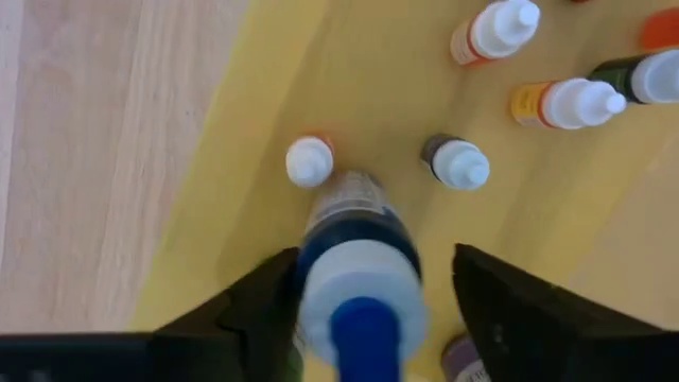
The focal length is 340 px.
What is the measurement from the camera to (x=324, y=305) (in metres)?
0.073

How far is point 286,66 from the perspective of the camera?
0.501 ft

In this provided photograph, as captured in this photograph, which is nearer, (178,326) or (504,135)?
(178,326)

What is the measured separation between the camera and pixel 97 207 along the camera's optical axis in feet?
0.552

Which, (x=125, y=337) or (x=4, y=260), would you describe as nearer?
(x=125, y=337)

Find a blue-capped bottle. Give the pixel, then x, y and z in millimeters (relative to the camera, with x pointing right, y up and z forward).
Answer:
[362,256], at (5, -14, 78)

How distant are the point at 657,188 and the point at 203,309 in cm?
20.7

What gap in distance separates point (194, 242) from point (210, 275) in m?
0.019

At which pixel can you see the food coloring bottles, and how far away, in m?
(552,101), 0.127 m

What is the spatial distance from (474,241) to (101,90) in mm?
191

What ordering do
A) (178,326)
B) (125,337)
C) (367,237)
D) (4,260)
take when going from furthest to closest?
(4,260)
(367,237)
(178,326)
(125,337)

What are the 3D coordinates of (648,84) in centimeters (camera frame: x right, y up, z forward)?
(11.1, 4.0, 12.3)

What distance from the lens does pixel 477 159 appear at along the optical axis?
0.119m

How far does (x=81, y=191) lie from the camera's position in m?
0.166

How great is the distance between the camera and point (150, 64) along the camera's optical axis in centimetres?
15.3

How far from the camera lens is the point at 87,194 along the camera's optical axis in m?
0.167

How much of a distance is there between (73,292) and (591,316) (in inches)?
8.74

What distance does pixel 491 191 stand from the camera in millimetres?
166

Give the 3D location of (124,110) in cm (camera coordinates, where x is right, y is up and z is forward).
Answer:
(-10.1, 3.9, 15.8)
